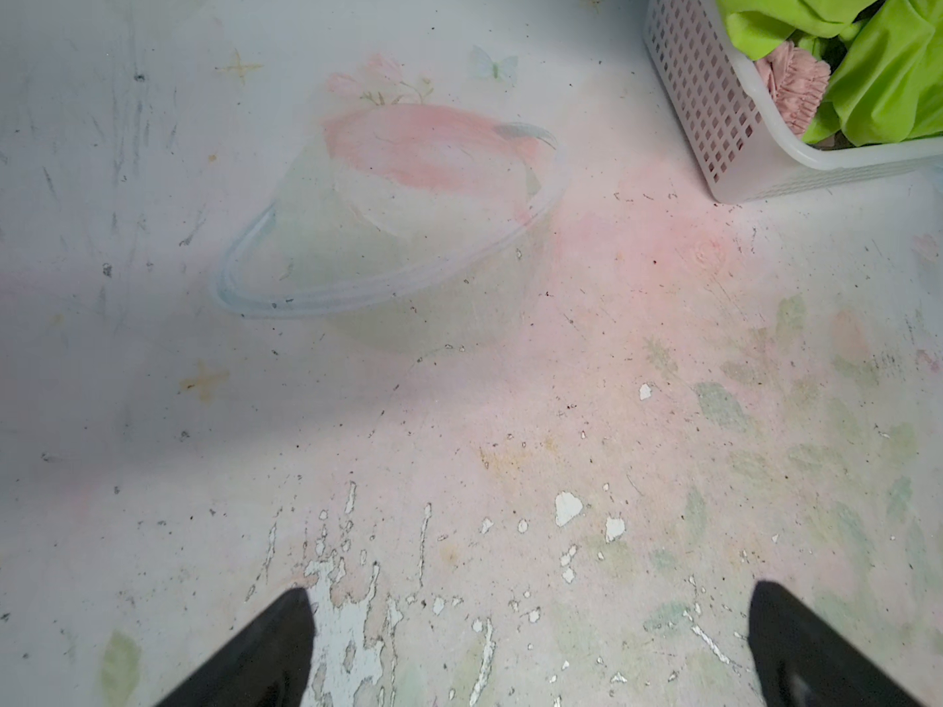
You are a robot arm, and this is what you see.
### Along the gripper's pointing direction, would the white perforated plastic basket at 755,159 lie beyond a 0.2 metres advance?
Yes

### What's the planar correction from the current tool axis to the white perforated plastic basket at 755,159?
Shift 18.0 centimetres right and 5.4 centimetres up.

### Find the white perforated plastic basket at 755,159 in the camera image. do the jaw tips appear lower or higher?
In the camera image, the jaw tips appear lower than the white perforated plastic basket at 755,159.

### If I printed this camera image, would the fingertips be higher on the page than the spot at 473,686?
Yes.

